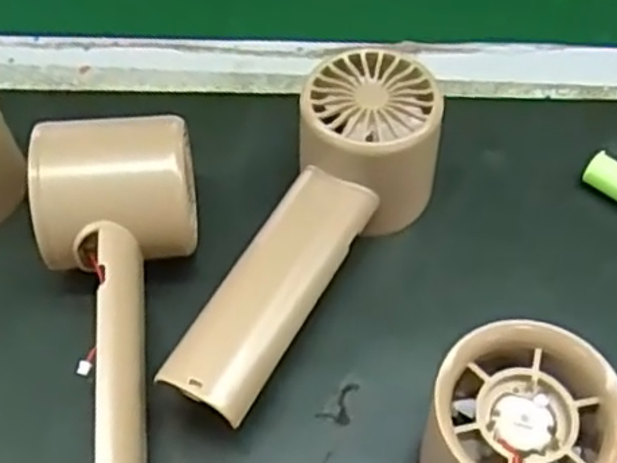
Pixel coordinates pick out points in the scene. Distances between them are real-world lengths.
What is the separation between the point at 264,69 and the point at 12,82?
0.396 ft

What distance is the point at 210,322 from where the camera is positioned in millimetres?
287

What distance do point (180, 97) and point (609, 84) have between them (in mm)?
206

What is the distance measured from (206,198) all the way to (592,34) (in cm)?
40.0

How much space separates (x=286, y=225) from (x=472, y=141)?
0.359 feet

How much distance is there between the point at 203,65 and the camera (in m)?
0.406

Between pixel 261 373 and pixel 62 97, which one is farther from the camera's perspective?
pixel 62 97

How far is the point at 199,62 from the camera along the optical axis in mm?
408

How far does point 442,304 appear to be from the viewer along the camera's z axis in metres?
0.331

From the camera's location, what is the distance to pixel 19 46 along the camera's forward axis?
41.2 cm

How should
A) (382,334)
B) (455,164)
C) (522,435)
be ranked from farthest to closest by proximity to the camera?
(455,164) > (382,334) > (522,435)

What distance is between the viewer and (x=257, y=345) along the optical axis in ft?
0.928

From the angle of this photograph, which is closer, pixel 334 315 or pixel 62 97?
pixel 334 315

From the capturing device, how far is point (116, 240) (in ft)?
0.976

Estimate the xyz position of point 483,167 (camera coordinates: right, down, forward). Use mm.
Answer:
(77, -28, 362)

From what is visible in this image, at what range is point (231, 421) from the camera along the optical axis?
0.891ft

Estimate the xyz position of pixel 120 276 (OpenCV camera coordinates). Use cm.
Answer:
(-6.6, 1.6, 29.1)

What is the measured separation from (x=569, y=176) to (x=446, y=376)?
147 millimetres

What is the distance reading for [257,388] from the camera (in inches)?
11.01

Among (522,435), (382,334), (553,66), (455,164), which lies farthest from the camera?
(553,66)

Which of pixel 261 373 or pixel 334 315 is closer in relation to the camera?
pixel 261 373

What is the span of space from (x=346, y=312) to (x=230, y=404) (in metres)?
0.071

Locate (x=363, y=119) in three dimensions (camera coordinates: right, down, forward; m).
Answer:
(0.021, -0.042, 0.311)
